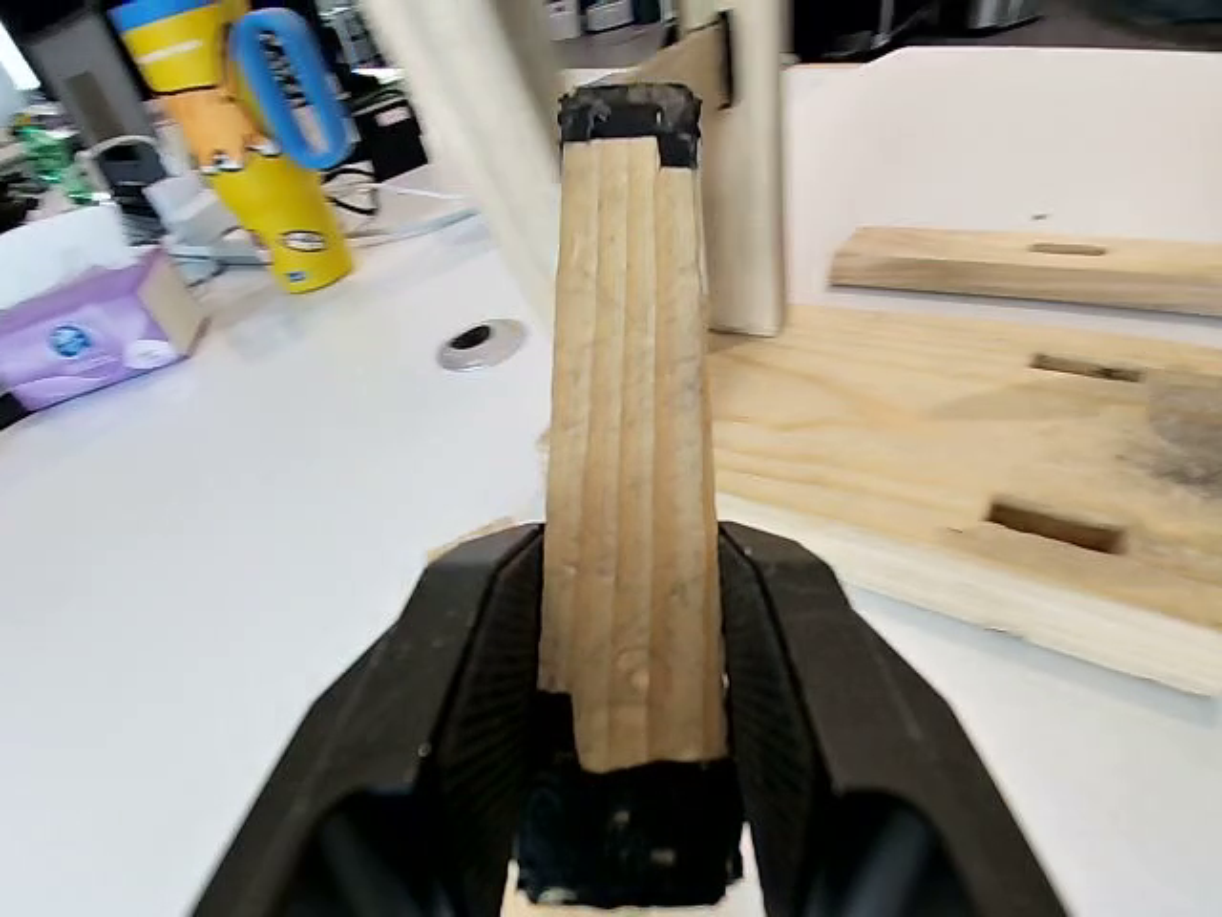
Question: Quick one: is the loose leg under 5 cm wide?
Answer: yep

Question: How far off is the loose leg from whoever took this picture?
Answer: Somewhere near 10.1 cm.

